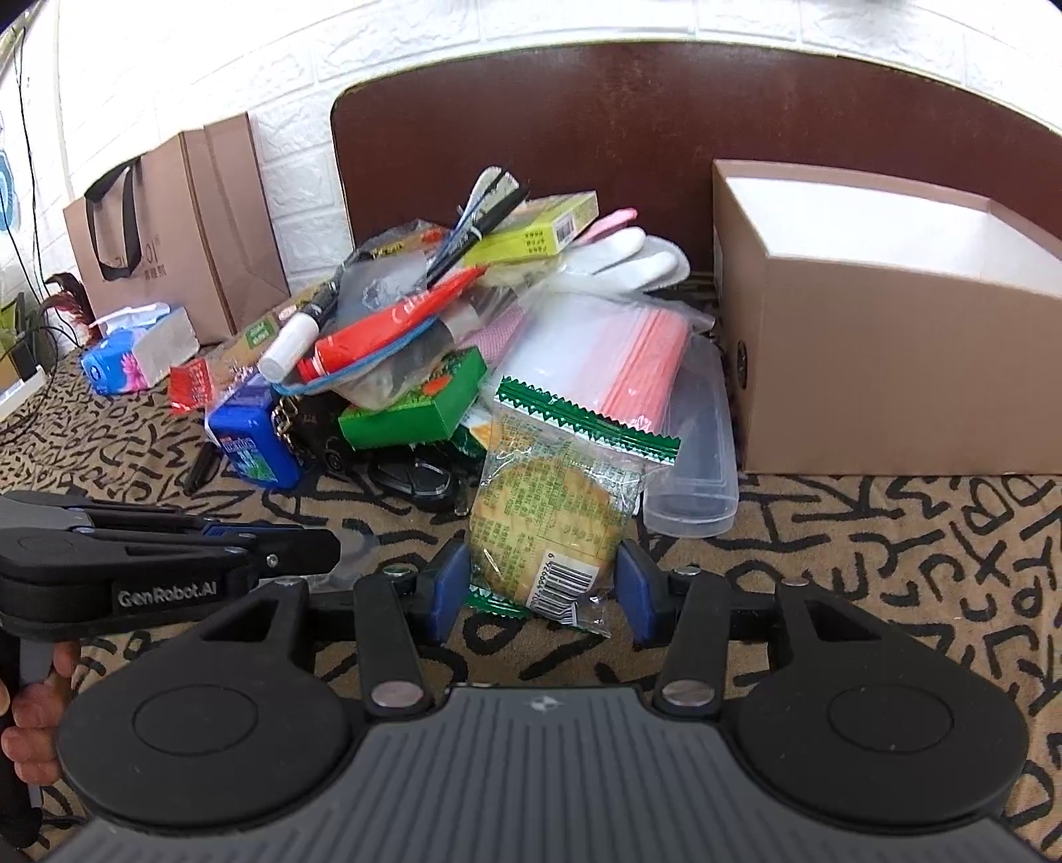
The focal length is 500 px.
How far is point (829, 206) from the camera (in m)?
0.36
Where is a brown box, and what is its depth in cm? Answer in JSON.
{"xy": [894, 316], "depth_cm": 16.9}
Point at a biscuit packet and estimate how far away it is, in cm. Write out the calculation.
Pixel: (558, 492)
Endpoints: (520, 604), (591, 411)
Apparent size = sqrt((591 - 520)^2 + (604 - 411)^2) = 206 px
True size ≈ 5.9 cm
Distance from the camera = focal length * true size / apparent size = 500 * 5.9 / 206 = 14.3 cm
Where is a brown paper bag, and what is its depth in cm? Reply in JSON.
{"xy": [174, 226], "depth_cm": 39.8}
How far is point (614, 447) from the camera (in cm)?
13.5
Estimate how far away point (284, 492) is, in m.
0.27
